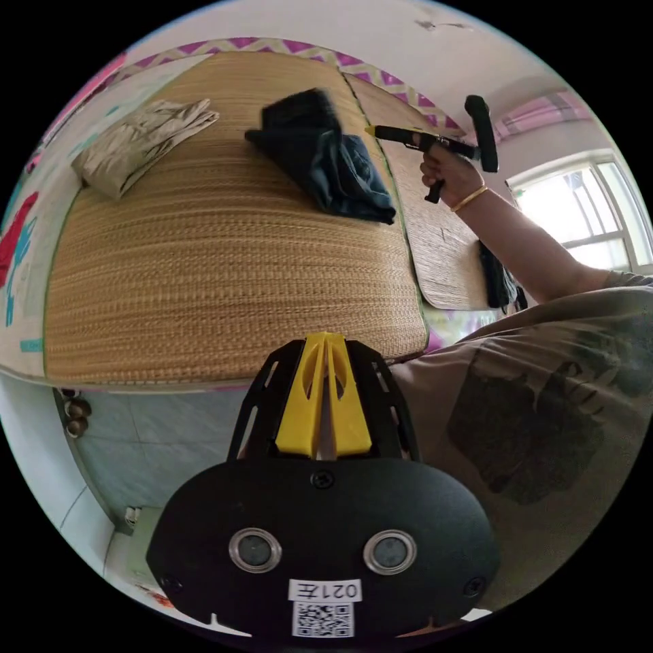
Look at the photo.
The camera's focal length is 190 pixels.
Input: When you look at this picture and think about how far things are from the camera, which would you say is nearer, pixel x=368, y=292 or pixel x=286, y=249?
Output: pixel x=286, y=249
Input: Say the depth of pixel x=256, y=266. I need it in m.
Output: around 0.404 m
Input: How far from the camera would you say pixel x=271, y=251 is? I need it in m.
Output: around 0.420 m
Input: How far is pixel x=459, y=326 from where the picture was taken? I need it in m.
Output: around 0.802 m
